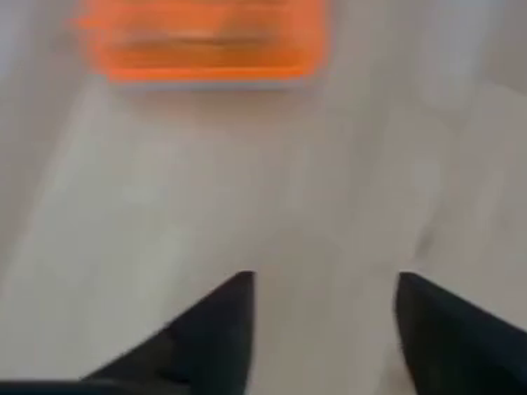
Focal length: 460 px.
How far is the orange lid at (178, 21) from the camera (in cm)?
29.4
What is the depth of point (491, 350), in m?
0.068
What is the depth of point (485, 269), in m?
0.297
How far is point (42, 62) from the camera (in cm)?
27.9
